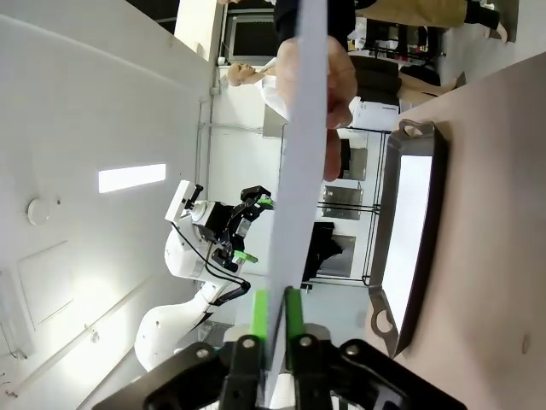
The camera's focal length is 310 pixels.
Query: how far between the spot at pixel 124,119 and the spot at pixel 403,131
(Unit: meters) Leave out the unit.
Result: 2.58
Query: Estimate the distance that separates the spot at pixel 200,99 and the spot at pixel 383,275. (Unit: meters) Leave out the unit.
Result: 4.24
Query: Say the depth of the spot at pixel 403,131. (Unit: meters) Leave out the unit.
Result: 0.56
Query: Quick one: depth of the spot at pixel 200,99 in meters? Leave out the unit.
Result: 4.25
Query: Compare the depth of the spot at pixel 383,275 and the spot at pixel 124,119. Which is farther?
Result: spot at pixel 124,119
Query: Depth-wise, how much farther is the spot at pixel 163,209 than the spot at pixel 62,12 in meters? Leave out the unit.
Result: 2.18
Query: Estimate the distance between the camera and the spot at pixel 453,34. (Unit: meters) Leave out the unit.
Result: 1.87
